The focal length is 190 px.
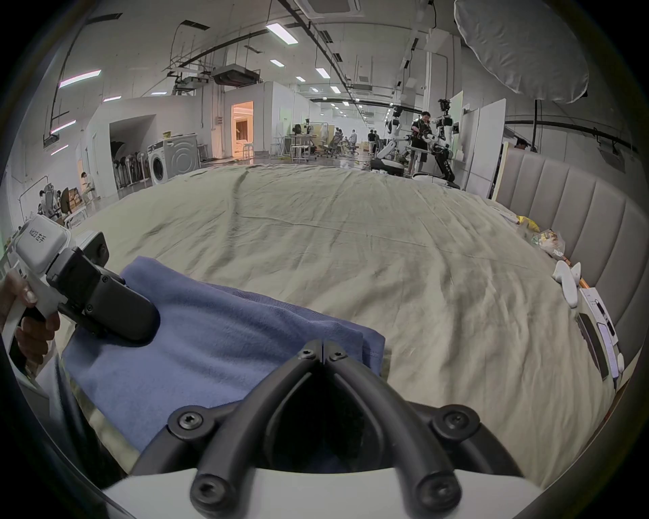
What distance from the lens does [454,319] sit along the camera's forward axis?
0.161 meters

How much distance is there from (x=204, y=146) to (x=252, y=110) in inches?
88.35

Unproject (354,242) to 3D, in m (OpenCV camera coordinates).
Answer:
(0.043, -0.025, 0.273)

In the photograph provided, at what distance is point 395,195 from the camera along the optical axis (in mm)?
522

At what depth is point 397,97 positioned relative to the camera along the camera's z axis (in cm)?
484.8

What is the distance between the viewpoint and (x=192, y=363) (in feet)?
0.363

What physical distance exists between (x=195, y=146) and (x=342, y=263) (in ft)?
9.817

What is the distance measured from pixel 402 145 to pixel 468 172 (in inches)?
62.45

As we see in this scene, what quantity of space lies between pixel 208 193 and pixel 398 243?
52.1 centimetres

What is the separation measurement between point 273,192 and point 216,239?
254 mm

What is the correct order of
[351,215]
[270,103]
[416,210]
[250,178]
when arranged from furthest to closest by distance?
[270,103] → [250,178] → [416,210] → [351,215]

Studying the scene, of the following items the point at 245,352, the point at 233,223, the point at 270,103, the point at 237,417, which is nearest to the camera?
the point at 237,417

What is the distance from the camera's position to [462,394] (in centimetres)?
9.8

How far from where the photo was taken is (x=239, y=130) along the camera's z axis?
5878 mm

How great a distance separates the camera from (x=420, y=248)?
0.900 ft

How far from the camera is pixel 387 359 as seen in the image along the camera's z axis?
13.0 cm

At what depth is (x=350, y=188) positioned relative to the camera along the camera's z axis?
541 mm

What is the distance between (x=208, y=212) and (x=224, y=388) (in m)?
0.355

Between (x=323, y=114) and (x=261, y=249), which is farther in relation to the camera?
(x=323, y=114)

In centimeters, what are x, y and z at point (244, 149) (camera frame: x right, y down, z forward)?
(-284.6, -393.5, 574.1)

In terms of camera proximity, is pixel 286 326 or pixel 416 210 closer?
pixel 286 326

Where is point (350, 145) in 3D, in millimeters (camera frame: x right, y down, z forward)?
(881, -3873, 5750)

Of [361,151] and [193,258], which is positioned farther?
[361,151]
